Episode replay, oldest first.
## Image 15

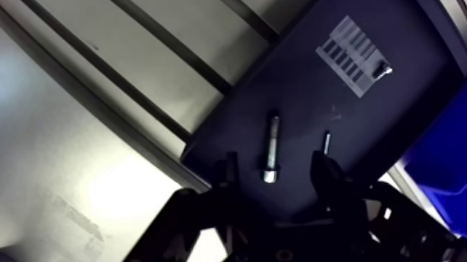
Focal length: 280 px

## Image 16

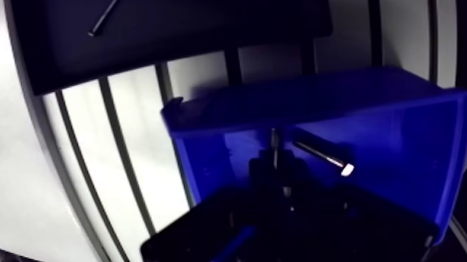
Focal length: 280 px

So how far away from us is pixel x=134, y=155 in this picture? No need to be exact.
22 centimetres.
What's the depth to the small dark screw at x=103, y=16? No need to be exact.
16 centimetres.
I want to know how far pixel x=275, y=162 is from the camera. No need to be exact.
17 centimetres.
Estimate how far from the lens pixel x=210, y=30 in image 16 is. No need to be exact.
17 centimetres.
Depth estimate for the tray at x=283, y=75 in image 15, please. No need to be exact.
19 centimetres.
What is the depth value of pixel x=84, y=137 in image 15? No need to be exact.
20 centimetres.
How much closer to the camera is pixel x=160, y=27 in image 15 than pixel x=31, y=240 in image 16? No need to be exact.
9 centimetres.
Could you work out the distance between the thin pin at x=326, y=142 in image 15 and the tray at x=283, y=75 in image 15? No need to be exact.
6 centimetres.
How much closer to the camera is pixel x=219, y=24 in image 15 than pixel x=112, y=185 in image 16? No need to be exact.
5 centimetres.
